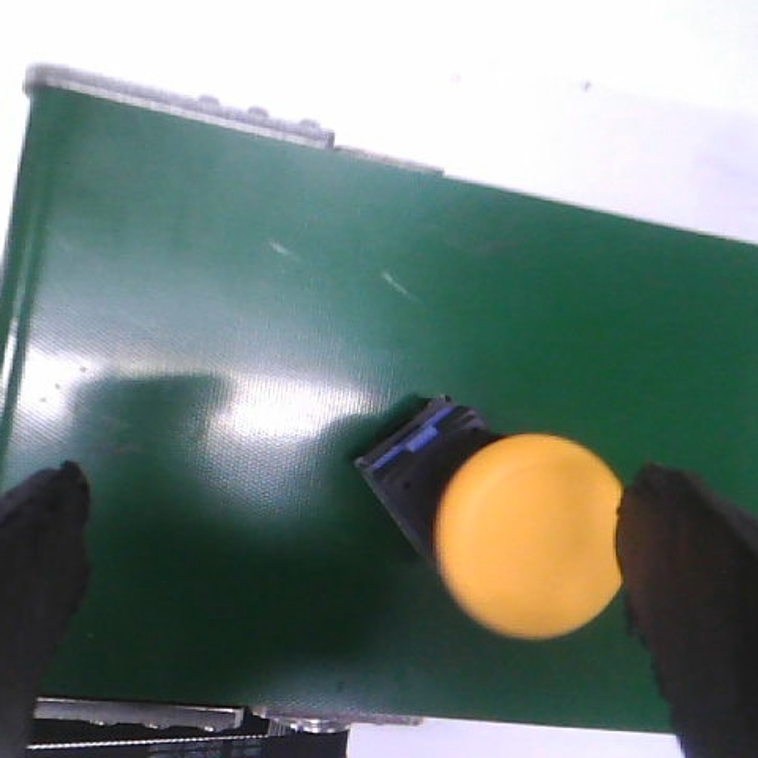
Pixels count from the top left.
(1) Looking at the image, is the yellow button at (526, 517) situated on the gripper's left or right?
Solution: Right.
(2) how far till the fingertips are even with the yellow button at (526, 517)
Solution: 0.039 metres.
